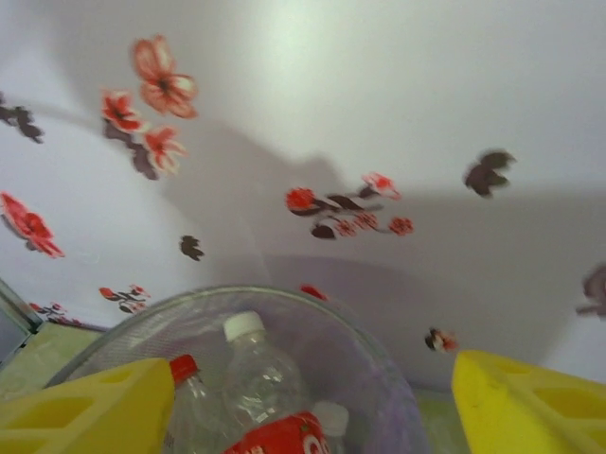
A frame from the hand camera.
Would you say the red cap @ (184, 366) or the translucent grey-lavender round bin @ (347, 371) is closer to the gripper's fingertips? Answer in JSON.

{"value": "translucent grey-lavender round bin"}

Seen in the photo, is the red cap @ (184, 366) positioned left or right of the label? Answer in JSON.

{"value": "left"}

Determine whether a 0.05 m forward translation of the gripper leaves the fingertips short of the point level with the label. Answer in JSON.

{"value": true}

